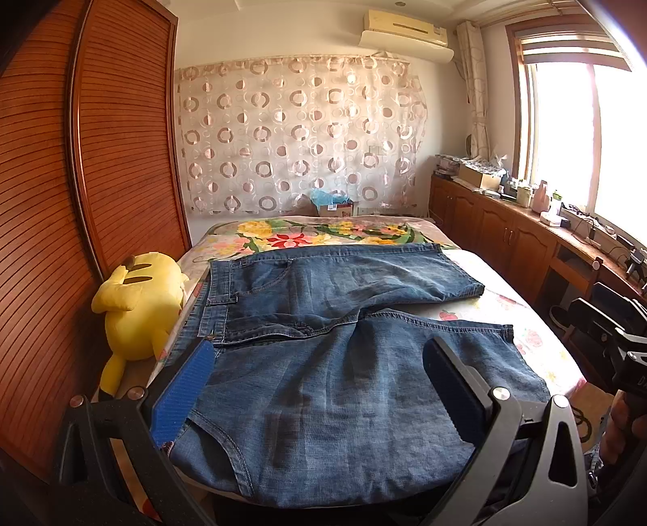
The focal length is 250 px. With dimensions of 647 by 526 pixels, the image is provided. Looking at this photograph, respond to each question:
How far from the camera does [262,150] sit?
188.8 cm

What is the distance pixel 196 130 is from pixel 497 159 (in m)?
2.539

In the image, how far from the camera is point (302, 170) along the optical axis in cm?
201.8

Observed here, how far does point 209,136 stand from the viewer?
176.0 centimetres

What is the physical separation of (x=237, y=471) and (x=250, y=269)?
1.225 feet

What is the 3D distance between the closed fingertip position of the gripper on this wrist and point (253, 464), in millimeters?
148

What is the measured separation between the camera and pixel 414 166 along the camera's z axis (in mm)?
2000

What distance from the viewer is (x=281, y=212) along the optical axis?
2177 mm

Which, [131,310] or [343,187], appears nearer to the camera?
[131,310]

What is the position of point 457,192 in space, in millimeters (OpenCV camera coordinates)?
(1162, -660, 1756)

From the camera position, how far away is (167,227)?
1066 millimetres

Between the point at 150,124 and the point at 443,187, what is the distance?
7.226ft

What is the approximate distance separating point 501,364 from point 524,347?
0.104m

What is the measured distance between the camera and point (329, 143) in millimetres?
1920

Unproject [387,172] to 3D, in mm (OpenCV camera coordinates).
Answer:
(632, -889, 2034)

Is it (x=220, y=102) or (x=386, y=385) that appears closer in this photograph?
(x=386, y=385)

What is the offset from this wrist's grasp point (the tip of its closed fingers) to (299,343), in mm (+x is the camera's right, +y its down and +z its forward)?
(-21, 52, 166)

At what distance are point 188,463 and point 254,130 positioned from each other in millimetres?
2161

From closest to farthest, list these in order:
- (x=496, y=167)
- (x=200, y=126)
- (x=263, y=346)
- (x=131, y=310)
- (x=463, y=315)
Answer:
(x=263, y=346), (x=463, y=315), (x=131, y=310), (x=496, y=167), (x=200, y=126)

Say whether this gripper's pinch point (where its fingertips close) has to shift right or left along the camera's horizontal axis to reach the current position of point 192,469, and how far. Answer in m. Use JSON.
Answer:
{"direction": "left", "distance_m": 0.110}

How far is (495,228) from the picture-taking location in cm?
137.1

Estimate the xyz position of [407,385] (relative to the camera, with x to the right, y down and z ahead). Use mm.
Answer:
(102, 125, 245)

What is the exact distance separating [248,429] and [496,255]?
69.68 inches

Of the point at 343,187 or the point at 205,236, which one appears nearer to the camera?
the point at 205,236

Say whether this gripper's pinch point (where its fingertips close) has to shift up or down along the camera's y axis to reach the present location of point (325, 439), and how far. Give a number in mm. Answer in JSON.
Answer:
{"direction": "down", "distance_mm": 119}

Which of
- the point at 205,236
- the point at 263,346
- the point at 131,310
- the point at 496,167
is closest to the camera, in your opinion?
the point at 263,346

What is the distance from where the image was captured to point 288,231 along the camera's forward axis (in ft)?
4.615
